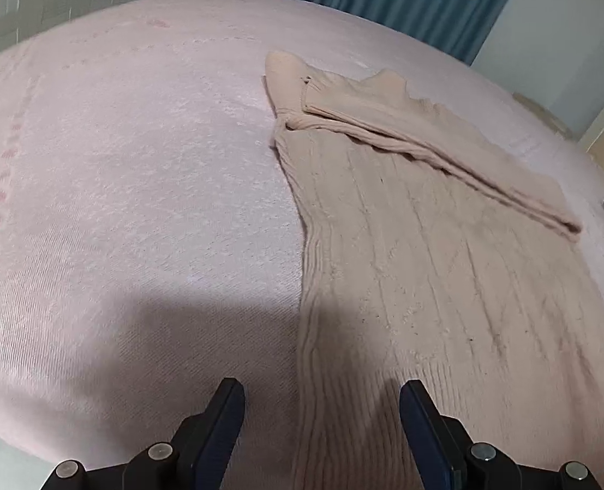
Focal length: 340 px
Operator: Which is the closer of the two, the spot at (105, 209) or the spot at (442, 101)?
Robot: The spot at (105, 209).
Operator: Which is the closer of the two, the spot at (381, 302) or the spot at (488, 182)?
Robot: The spot at (381, 302).
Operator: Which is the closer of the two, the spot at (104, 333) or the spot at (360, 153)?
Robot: The spot at (104, 333).
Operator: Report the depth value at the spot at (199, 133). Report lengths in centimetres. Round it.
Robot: 23cm.
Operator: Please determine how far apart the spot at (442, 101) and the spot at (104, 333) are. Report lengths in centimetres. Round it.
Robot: 62cm.
